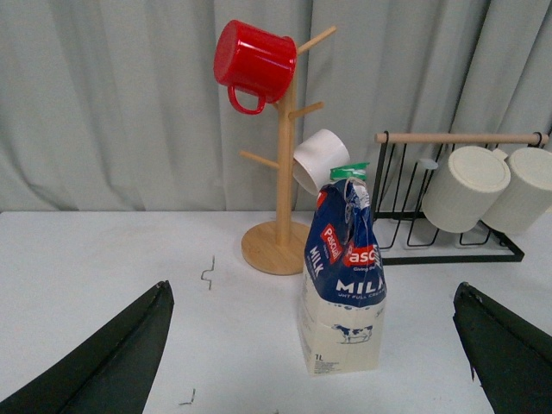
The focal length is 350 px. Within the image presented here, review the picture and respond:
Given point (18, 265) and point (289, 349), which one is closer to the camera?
point (289, 349)

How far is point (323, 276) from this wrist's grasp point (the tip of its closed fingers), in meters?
0.204

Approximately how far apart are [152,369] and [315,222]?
270 millimetres

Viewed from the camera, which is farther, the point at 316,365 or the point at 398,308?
the point at 398,308

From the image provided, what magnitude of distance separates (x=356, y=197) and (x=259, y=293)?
0.244 meters

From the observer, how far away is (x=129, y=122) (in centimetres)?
50.1

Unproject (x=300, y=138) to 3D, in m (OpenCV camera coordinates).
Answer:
(0.037, -0.114, 0.532)

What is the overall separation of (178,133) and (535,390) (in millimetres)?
521

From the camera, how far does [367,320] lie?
0.306m

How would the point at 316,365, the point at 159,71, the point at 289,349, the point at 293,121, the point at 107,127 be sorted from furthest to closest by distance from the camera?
the point at 107,127 > the point at 159,71 > the point at 293,121 > the point at 289,349 > the point at 316,365

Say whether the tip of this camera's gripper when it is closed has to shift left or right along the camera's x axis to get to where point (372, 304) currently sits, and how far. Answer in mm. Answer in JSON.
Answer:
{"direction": "right", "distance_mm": 73}

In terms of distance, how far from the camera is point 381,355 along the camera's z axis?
38.1cm

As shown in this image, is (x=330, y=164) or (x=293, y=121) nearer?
(x=293, y=121)

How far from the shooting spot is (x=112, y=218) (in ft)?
1.988

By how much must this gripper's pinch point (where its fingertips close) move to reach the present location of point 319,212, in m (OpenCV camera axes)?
(0.033, -0.021, 0.237)

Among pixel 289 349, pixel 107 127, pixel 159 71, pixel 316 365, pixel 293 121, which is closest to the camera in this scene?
pixel 316 365

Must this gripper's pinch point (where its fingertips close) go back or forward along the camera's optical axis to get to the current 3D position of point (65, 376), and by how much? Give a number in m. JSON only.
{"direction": "back", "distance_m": 0.038}

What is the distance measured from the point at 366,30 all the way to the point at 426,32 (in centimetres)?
9.1

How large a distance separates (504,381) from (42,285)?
1.769ft

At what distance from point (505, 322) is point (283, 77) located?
1.115 feet

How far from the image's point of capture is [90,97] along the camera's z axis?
48.7cm

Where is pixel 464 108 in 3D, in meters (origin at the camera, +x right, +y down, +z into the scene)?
(0.293, -0.162, 0.532)

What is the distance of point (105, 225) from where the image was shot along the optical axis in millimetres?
587

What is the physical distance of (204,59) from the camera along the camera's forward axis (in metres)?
0.468

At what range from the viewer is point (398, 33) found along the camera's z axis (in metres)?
0.464

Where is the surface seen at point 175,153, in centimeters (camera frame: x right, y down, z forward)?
(-16.0, -9.3, 54.5)

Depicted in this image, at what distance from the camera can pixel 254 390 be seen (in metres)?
0.345
